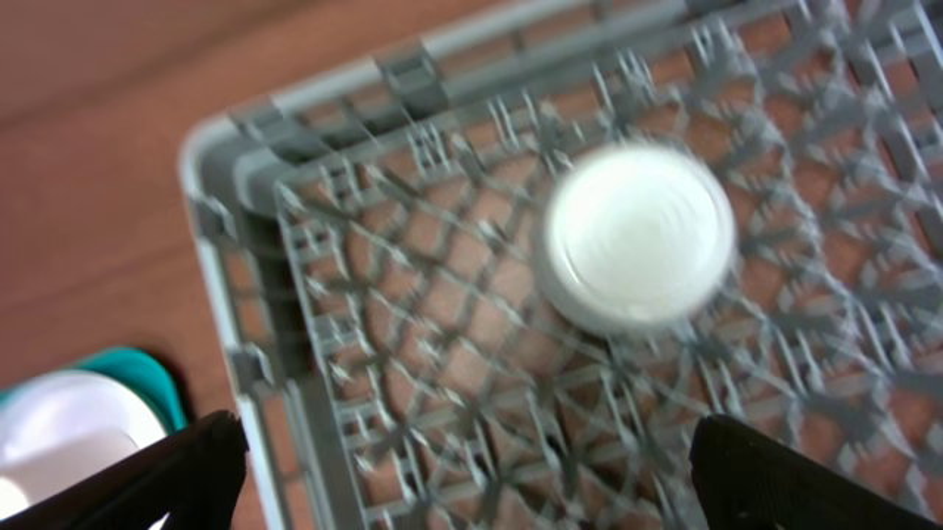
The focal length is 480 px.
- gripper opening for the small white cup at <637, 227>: 4 in
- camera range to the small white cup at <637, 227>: 10 in
